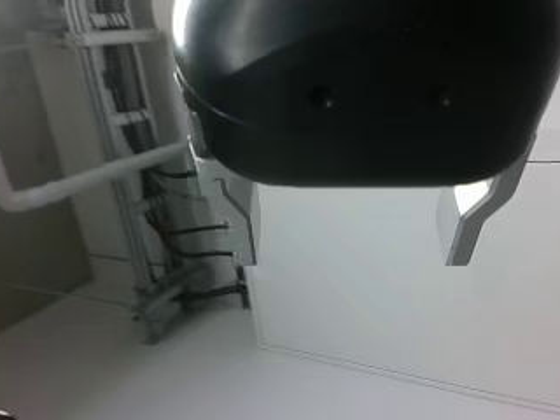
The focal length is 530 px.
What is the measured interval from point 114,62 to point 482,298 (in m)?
1.406

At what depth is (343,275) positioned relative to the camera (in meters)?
1.568

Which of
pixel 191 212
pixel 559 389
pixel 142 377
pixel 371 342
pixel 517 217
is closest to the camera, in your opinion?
pixel 517 217

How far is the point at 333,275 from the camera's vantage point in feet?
5.212

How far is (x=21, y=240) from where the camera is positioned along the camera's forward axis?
93.84 inches

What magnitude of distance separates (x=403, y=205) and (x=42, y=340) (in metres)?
1.567

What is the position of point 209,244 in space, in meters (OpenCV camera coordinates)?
(-0.277, 0.134, 2.103)

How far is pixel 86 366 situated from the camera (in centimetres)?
192.9

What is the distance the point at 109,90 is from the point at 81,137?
0.602 meters

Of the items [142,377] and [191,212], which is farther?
[191,212]

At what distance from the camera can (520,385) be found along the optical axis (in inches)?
54.73

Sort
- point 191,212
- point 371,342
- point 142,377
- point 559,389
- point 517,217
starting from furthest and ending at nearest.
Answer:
point 191,212 > point 142,377 > point 371,342 > point 559,389 > point 517,217

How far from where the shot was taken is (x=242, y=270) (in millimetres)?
2069

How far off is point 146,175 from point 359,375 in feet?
3.337

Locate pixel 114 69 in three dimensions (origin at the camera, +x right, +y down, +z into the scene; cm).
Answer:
(-56.1, -47.9, 187.1)

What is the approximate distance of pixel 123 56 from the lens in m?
1.871

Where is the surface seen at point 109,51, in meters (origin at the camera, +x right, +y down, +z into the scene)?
(-0.572, -0.532, 1.852)

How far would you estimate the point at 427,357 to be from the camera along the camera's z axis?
1513 mm

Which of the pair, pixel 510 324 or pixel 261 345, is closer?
pixel 510 324

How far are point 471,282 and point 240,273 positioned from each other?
3.194ft

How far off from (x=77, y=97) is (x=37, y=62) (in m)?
0.242

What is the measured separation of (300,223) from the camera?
62.46 inches

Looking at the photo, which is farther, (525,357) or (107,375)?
(107,375)
